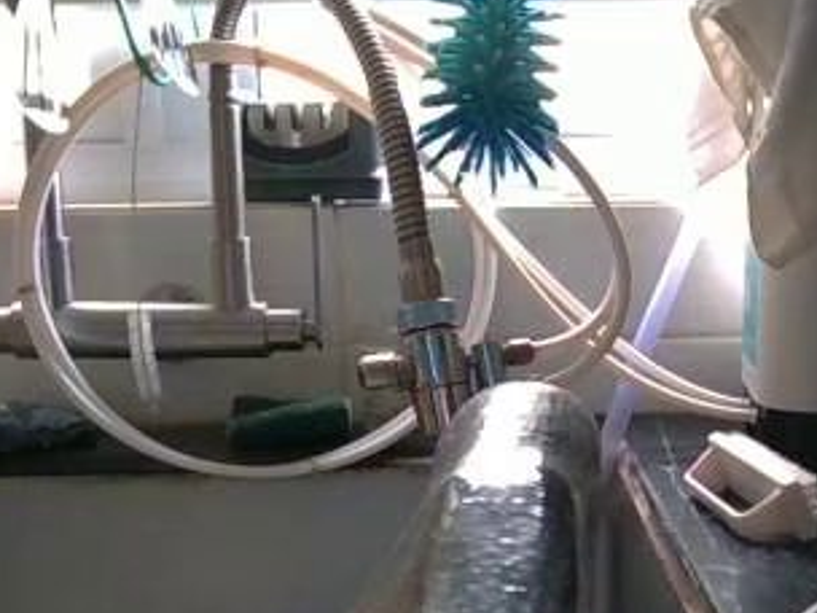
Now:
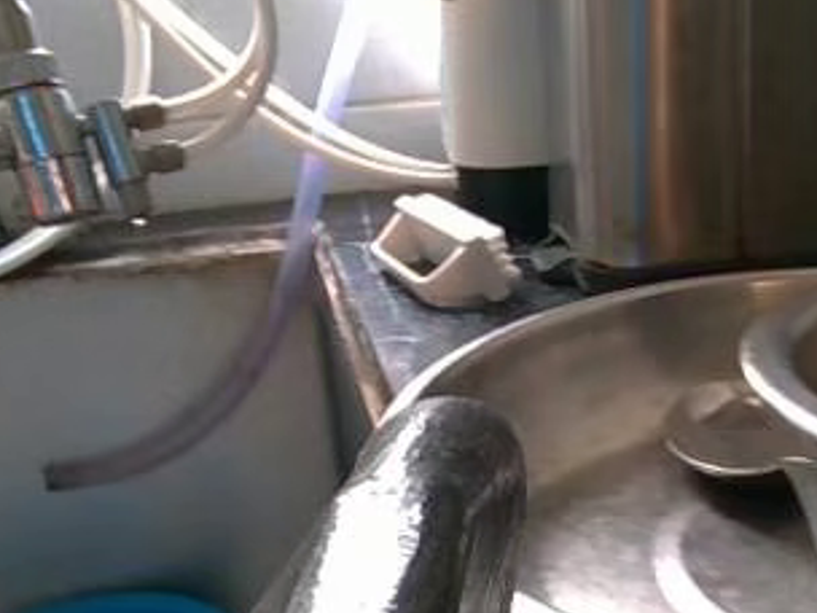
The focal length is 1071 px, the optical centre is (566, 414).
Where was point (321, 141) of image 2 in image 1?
[634, 370]
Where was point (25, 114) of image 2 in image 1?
[428, 349]
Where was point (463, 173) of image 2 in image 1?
[766, 413]
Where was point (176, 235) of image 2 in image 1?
hidden
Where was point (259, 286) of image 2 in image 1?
hidden
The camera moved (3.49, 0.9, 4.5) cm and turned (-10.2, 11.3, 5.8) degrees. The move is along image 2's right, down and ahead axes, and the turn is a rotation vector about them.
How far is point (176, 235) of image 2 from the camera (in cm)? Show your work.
Match in image 1: hidden, so can't triangulate
Depth by eye: about 51.9 cm
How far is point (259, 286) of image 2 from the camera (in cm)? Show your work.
Match in image 1: hidden, so can't triangulate
Depth by eye: about 52.0 cm
